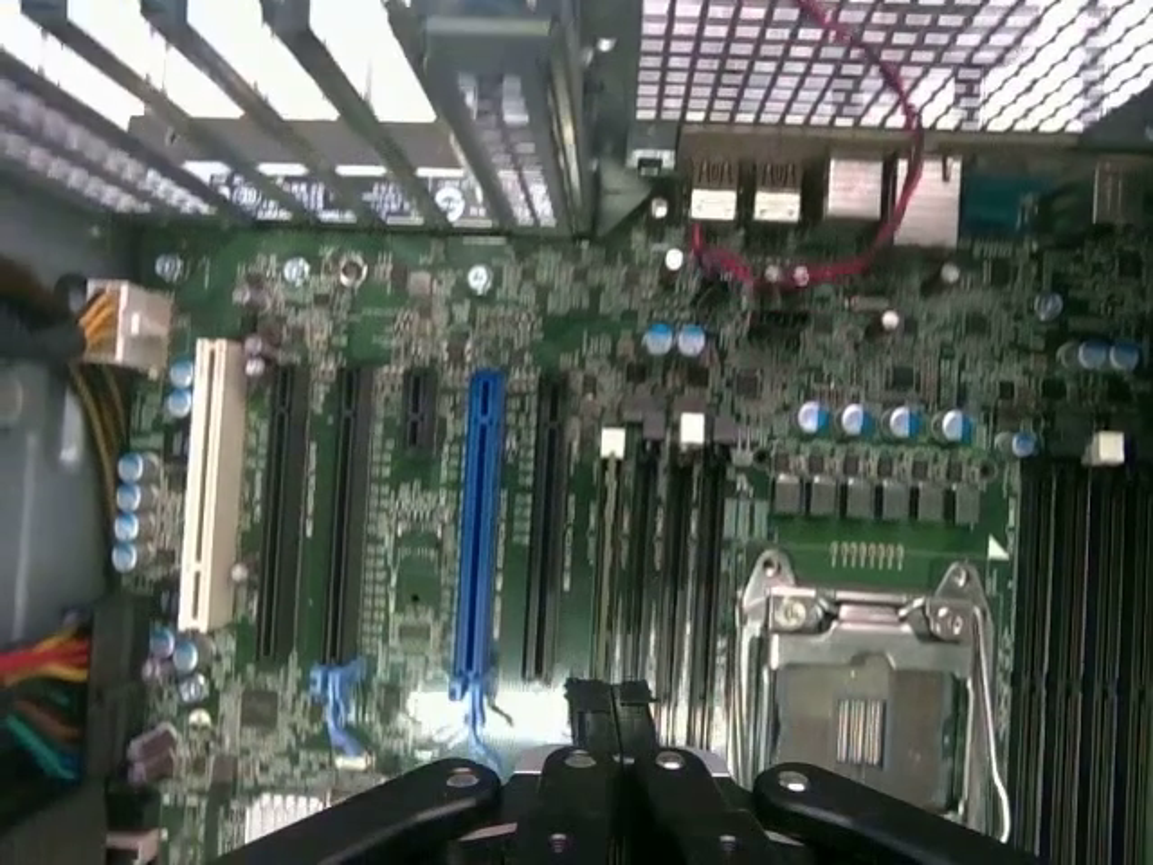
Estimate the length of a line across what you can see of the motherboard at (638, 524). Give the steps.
True size ≈ 27.3 cm
Endpoints: (119, 543), (1017, 511)
Size in pixels = sqrt((1017 - 119)^2 + (543 - 511)^2) = 899 px
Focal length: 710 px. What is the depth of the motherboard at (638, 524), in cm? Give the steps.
Depth = focal length * true size / size in pixels = 710 * 27.3 / 899 = 21.6 cm
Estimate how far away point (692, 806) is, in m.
0.09
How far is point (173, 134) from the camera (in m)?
0.16
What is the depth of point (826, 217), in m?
0.19
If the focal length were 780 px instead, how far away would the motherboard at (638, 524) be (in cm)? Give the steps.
Depth = focal length * true size / size in pixels = 780 * 27.3 / 899 = 23.7 cm
